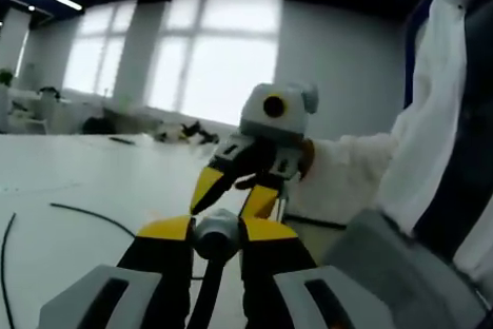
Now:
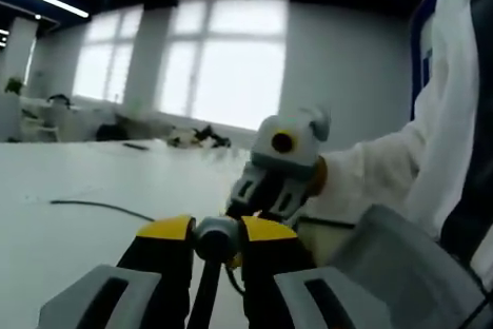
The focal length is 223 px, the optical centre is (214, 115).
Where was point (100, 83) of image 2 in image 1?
[91, 77]
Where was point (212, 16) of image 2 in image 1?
[205, 12]
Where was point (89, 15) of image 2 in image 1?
[82, 8]
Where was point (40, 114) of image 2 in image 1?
[30, 106]
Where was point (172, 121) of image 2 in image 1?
[160, 116]
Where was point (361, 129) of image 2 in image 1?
[352, 129]
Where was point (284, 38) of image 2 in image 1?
[278, 36]
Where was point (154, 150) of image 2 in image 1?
[140, 145]
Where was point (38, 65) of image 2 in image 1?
[30, 57]
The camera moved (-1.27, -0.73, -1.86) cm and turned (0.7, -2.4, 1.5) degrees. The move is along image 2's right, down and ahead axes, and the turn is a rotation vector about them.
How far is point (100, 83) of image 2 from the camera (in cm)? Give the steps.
In image 1: (91, 77)
Lens distortion: too large to triangulate
Estimated depth: about 331.1 cm
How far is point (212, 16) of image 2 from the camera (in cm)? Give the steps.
In image 1: (205, 12)
Lens distortion: too large to triangulate
Estimated depth: about 270.2 cm
